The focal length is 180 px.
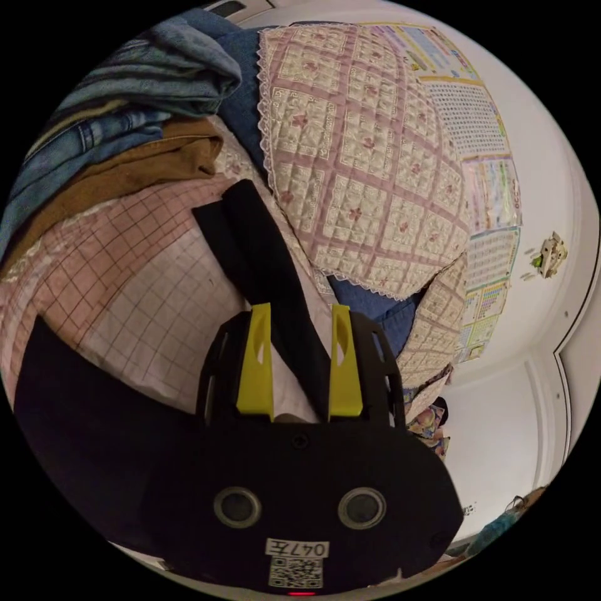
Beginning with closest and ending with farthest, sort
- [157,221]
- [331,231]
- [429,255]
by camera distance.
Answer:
[157,221] < [331,231] < [429,255]

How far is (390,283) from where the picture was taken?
0.715 meters

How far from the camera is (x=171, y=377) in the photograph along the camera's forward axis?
0.172 m

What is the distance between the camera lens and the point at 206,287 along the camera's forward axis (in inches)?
9.88

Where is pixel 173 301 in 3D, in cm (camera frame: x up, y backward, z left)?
(0.6, -19.9, 17.3)

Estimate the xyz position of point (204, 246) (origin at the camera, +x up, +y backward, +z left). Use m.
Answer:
(0.097, -0.256, 0.162)

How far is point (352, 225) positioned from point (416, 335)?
0.867 meters

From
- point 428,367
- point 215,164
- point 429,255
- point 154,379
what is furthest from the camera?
point 428,367

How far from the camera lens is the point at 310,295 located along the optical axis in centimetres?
56.8

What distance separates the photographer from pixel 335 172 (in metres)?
0.427

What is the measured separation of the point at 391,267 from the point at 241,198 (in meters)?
0.606

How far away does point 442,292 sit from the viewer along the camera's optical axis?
0.879m

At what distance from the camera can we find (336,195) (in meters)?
0.470

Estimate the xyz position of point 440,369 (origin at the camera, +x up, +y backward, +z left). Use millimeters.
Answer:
(-680, -1501, -1493)

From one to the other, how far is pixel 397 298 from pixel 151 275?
90.0 cm

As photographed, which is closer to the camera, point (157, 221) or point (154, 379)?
point (154, 379)

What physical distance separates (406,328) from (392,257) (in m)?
0.555

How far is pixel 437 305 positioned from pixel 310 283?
2.897 feet

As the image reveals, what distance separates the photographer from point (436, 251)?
67.9cm

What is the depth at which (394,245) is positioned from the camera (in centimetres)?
60.2

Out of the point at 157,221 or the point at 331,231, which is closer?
the point at 157,221

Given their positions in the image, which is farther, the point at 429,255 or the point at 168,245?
the point at 429,255

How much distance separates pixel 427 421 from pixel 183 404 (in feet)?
12.684
